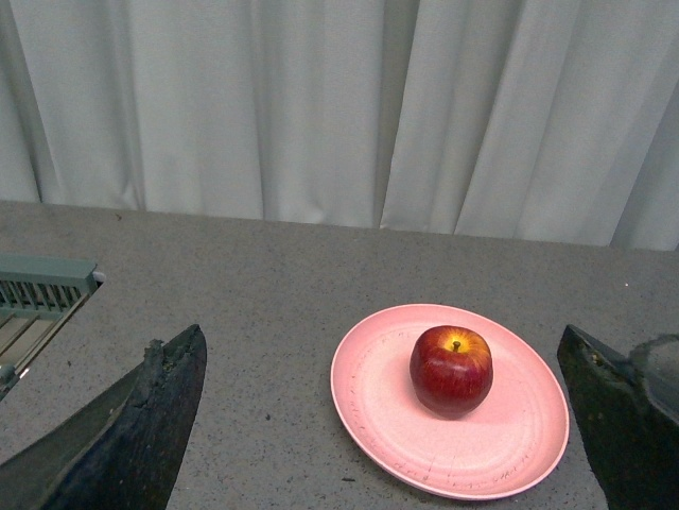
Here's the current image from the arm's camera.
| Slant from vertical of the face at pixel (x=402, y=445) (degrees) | 86 |
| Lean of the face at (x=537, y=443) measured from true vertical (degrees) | 60 |
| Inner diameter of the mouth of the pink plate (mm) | 213 |
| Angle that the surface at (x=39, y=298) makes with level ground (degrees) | 85 |
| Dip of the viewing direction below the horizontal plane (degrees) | 32 |
